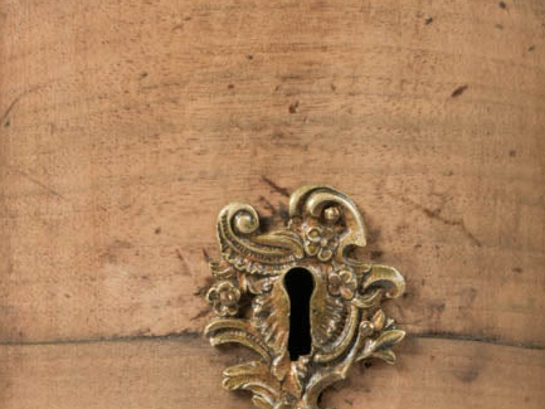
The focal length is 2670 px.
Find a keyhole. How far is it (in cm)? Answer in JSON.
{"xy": [298, 311], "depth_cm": 94.8}
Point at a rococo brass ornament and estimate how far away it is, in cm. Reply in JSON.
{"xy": [300, 306], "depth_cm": 94.7}
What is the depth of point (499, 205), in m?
0.948
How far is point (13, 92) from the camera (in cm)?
94.2
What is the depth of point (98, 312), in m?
0.940
